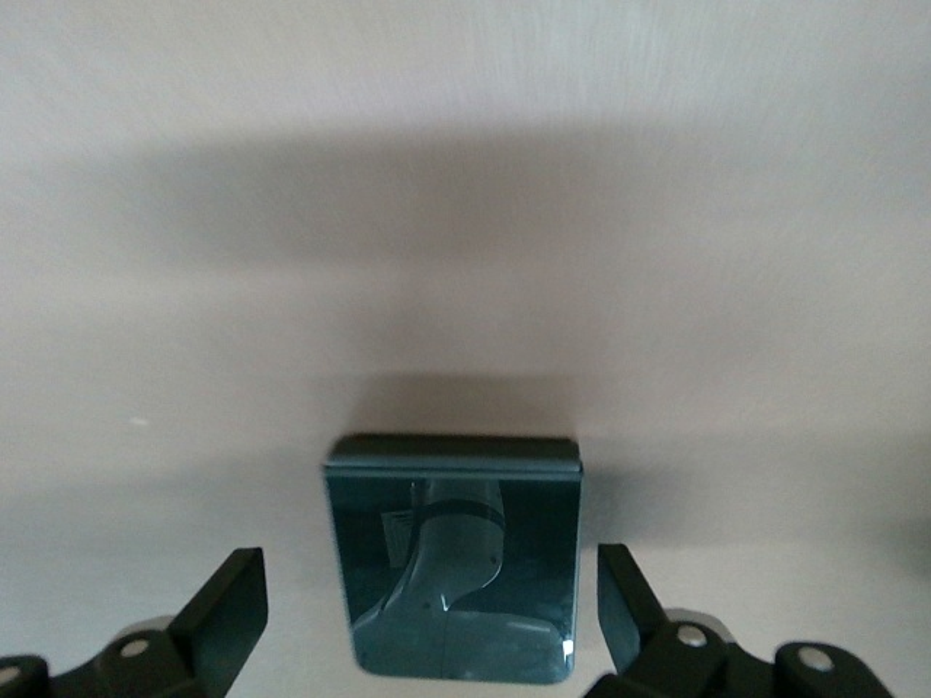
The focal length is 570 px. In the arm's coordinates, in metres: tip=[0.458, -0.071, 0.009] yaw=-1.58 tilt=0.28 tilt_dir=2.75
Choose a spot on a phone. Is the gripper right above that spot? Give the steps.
Phone: at (454, 562)
Going straight down, the gripper lands at: (432, 556)
Error right in the picture: about 0.008 m
Error up in the picture: about 0.004 m
Picture right, in the arm's axes = (cos(yaw), sin(yaw)) = (cos(-1.58), sin(-1.58)) = (-0.009, -1.000)
Picture up, in the arm's axes = (-sin(yaw), cos(yaw)) = (1.000, -0.009)
Move = error right * picture right + error up * picture up = 0.008 * (-0.009, -1.000) + 0.004 * (1.000, -0.009) = (0.004, -0.008) m
Target = tip + move = (0.458, -0.071) + (0.004, -0.008) = (0.462, -0.079) m
Length of the move = sqrt(0.004^2 + (-0.008)^2) = 0.009 m
Lined up (within 0.02 m)? 0.009 < 0.02, so yes
